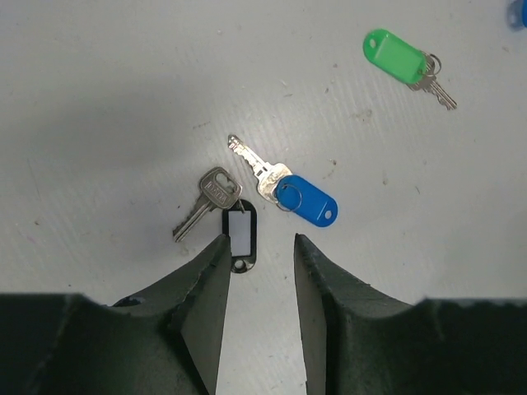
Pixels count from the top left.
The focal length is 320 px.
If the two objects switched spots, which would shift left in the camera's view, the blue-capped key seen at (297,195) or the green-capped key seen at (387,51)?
the green-capped key
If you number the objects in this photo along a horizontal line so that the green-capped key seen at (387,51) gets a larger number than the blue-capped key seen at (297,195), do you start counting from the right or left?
left
